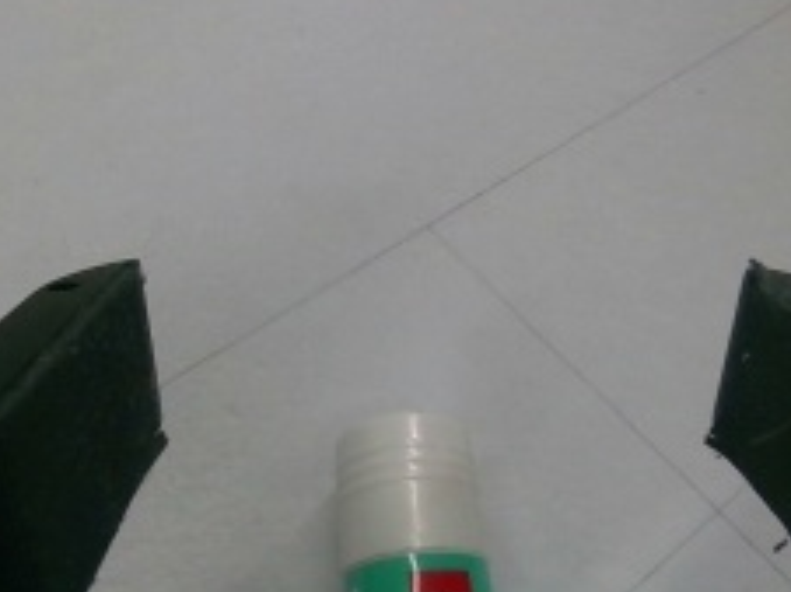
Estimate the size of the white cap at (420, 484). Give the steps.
True span ~ 2.3 cm
Endpoints: (337, 493), (473, 479)
Span in pixels = sqrt((473 - 337)**2 + (493 - 479)**2) = 137 px
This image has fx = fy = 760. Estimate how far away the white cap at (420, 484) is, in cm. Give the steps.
Distance from the camera = focal length * true span / span in pixels = 760 * 2.3 / 137 = 12.8 cm
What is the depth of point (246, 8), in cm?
22.3
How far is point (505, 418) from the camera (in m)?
0.16
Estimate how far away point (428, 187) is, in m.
0.19
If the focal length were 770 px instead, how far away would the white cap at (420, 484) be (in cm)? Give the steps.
Distance from the camera = focal length * true span / span in pixels = 770 * 2.3 / 137 = 12.9 cm
